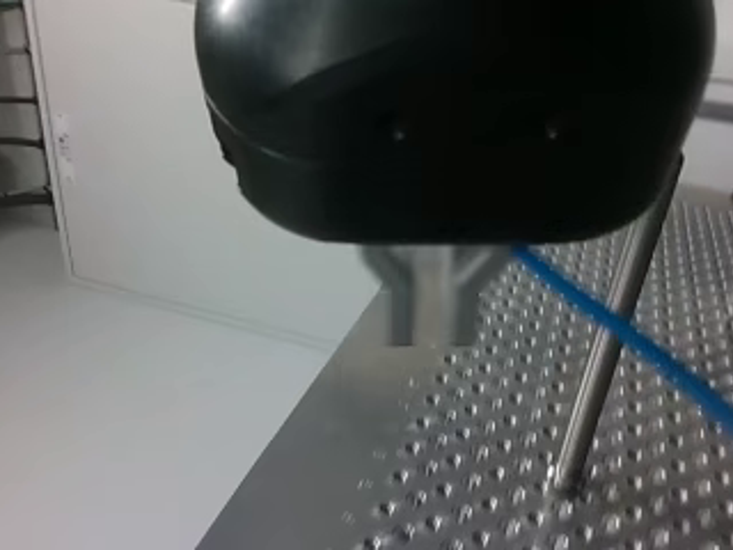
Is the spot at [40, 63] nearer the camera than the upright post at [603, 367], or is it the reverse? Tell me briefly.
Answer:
The upright post at [603, 367], it seems.
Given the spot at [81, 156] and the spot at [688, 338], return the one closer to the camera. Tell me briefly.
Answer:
Going with the spot at [688, 338].
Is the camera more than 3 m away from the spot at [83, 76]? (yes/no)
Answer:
No.
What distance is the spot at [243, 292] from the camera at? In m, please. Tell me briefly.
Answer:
I'd estimate 1.54 m.
